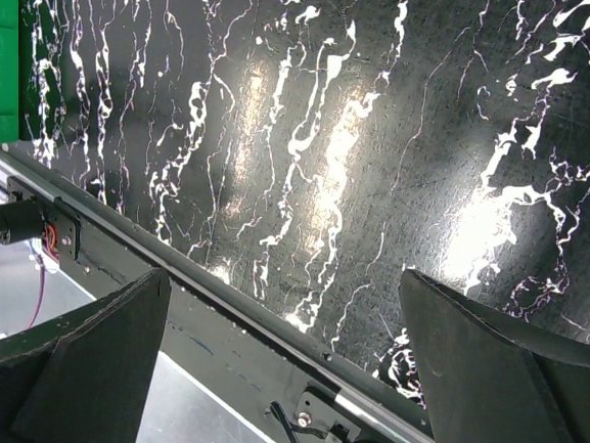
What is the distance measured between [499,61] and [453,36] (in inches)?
1.43

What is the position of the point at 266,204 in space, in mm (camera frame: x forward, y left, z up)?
(400, 29, 17)

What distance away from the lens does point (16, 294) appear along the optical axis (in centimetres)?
77.7

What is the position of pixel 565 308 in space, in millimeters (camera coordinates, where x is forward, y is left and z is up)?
(283, -191, -61)

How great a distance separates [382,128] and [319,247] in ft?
0.41

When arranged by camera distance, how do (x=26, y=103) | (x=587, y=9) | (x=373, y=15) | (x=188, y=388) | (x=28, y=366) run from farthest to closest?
1. (x=26, y=103)
2. (x=188, y=388)
3. (x=373, y=15)
4. (x=587, y=9)
5. (x=28, y=366)

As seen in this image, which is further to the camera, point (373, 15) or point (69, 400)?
point (373, 15)

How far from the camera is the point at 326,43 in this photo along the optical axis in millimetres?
329

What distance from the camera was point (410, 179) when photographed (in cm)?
31.9

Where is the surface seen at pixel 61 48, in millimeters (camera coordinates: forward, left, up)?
(517, 307, 227)

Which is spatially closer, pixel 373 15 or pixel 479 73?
pixel 479 73

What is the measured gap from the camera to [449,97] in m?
0.29

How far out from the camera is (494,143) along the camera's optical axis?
0.927 feet

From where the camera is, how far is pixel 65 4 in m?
0.49

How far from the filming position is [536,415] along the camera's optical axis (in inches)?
2.70

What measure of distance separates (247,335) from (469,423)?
0.38 m

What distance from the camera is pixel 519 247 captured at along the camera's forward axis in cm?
28.9

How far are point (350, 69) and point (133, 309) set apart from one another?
0.897ft

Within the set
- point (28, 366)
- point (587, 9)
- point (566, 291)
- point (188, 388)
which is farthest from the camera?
point (188, 388)

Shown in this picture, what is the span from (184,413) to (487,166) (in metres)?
0.51

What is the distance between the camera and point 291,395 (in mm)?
440

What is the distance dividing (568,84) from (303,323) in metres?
0.30

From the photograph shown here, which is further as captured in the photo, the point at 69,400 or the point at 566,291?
the point at 566,291
